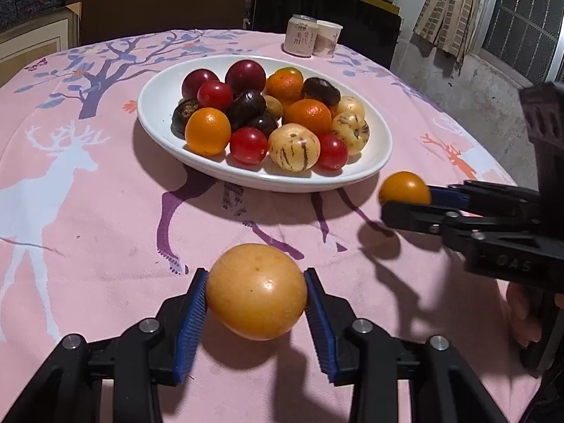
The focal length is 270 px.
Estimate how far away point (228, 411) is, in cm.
10.2
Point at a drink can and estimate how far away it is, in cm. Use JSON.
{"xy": [301, 34], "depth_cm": 45.7}
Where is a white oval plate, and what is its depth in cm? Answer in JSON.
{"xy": [155, 107], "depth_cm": 22.8}
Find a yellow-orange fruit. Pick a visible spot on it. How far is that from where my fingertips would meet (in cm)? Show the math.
Where the fingertips would meet: pixel (254, 279), depth: about 13.1 cm
Yellow-orange fruit: pixel (257, 291), depth: about 10.0 cm
Forward = object depth - fingertip depth = 10.0 - 13.1 = -3.1 cm
Right of the fingertips: about 0.1 cm
Down from the fingertips: about -0.3 cm
Total distance = sqrt(forward^2 + right^2 + down^2) = sqrt((-3.1)^2 + 0.1^2 + (-0.3)^2) = 3.1 cm
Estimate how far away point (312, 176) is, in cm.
21.4
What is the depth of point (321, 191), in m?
0.21
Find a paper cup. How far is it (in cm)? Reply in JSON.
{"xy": [329, 39], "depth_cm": 48.6}
